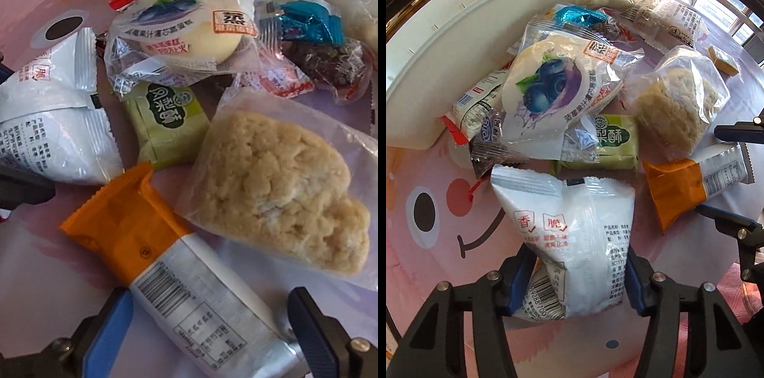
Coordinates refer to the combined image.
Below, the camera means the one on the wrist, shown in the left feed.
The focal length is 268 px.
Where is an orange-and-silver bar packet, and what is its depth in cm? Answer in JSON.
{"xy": [182, 287], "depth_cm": 10.4}
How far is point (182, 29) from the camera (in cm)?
9.9
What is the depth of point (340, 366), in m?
0.065
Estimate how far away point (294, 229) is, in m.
0.100
